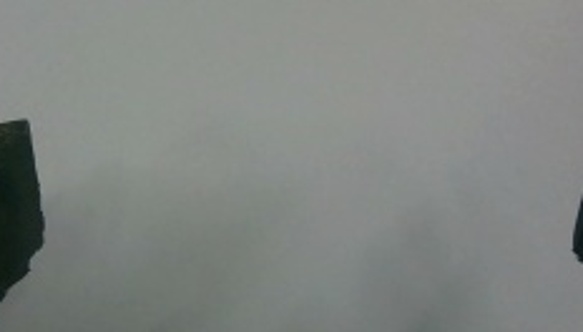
Between pixel (493, 86) and pixel (182, 204), what's closest to the camera? Answer: Pixel (182, 204).
Measure pixel (420, 18) to pixel (493, 86), straight line. Roughly is fine. Don't use digits. Answer: Four centimetres.
How far would I have to move to get from pixel (451, 54) to pixel (546, 101) in a straight line? Roughly is fine. Don't use digits. Answer: Four centimetres.
I want the depth gap: how far behind pixel (214, 230) is pixel (420, 18)? Roughly is fine. Don't use digits. Answer: Seven centimetres.
camera to pixel (546, 101) distance pls
Roughly is fine. Don't use digits. Answer: Twenty centimetres.
the depth at pixel (451, 54)? Roughly is fine. Don't use digits. Answer: Twenty-one centimetres.
Let me know the depth of pixel (481, 109). Roughly is fine. Don't use digits. Answer: Nineteen centimetres.
